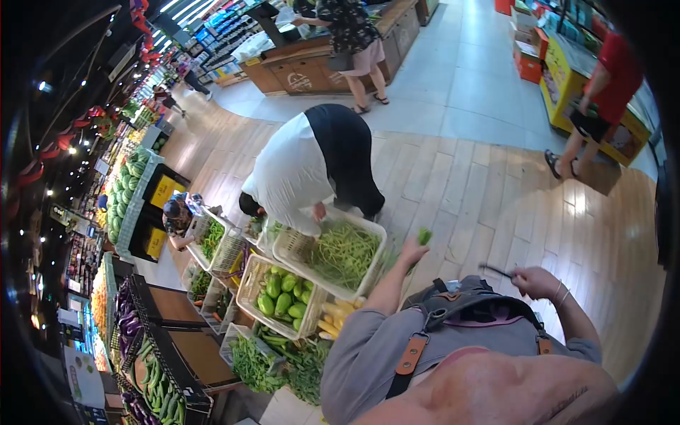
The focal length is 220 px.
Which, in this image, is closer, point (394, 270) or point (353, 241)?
point (394, 270)

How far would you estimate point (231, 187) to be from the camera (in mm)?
2493

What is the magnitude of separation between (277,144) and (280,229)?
73.0 centimetres

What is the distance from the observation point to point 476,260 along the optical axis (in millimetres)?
1284

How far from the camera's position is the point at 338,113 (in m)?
0.85

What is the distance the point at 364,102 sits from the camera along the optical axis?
2.03 meters

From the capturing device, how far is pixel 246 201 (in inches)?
43.76

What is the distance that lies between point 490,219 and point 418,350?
1508 mm

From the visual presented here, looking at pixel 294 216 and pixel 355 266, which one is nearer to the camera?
pixel 294 216

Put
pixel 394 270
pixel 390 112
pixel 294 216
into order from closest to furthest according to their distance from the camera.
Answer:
pixel 394 270 → pixel 294 216 → pixel 390 112

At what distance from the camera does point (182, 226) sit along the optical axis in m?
1.94

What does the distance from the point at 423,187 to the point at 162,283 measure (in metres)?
3.62

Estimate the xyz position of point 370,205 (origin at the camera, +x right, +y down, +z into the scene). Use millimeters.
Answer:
(204, -78, 1525)

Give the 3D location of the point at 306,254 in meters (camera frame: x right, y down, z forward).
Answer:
(-0.269, 0.289, 1.650)

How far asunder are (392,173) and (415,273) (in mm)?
810

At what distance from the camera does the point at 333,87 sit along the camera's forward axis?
2218 millimetres

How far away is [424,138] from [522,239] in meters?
1.24

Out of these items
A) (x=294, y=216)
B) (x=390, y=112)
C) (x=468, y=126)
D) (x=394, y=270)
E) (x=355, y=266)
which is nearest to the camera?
(x=394, y=270)

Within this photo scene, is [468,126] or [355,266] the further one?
[468,126]

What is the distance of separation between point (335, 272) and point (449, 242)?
831 mm

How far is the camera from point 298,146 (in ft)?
2.74

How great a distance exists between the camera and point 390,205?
1.60 m

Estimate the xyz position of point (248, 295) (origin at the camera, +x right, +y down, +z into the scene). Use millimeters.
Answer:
(-725, 614, 1517)
